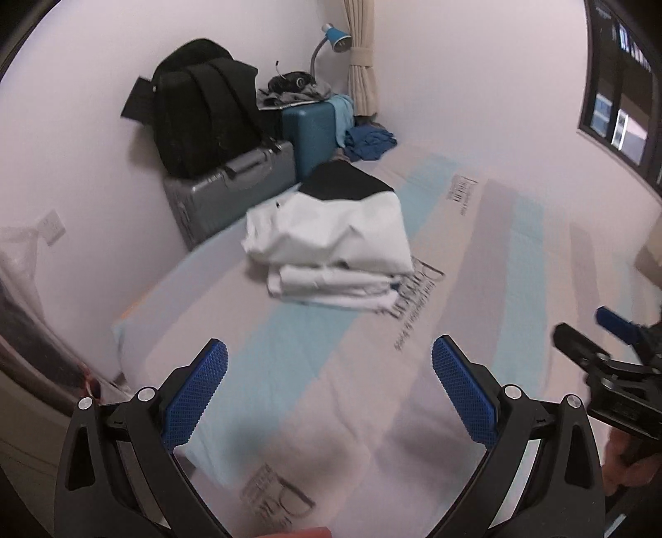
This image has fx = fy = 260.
Q: How much distance separates the camera from the tied cream curtain at pixel x=362, y=57 in centimeters? Just the number.
A: 78.4
Q: what is distance of pixel x=252, y=173 to the camera
[centimeters] Just the number.
A: 72.9
Q: How far into the scene is pixel x=416, y=135, counting from the camera in centimeters? Just the number.
A: 100.8
Q: distance from camera to pixel x=528, y=353 in centimeters? Just the number.
A: 39.4
